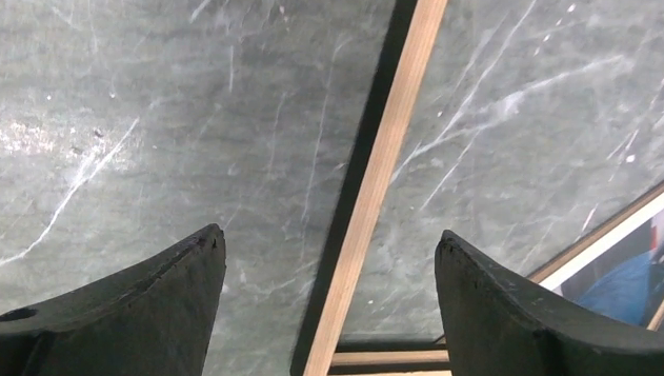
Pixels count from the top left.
[request] Please tell me the depth of the spot at pixel (315, 6) as seen from the camera.
a. 15.6 inches b. 4.2 inches c. 2.2 inches d. 8.1 inches
[reply] d
[request] Any idea how far the spot at pixel (599, 271) is from the spot at pixel (503, 276)?
a. 11.8 inches b. 24.5 inches c. 51.1 inches d. 5.7 inches
[reply] a
[request] In terms of depth, which comes first from the camera: the spot at pixel (503, 276) or the spot at pixel (101, 10)?
a. the spot at pixel (503, 276) b. the spot at pixel (101, 10)
[reply] a
[request] The spot at pixel (309, 16) vs the spot at pixel (599, 271), which is nearer the lens?
a. the spot at pixel (599, 271) b. the spot at pixel (309, 16)
[reply] b
[request] Is the spot at pixel (259, 102) more distant from the camera than 5 inches?
a. No b. Yes
[reply] b
[request] The spot at pixel (570, 264) is how far from the camera?
a. 6.9 inches b. 13.0 inches
[reply] b
[request] What is the distance between the spot at pixel (570, 264) and the spot at pixel (259, 102), measured point to point?
a. 6.1 inches b. 10.2 inches
[reply] b
[request] Length of the straight line joining the spot at pixel (315, 6) and the spot at pixel (309, 16) (inches)?
[reply] 0.2 inches
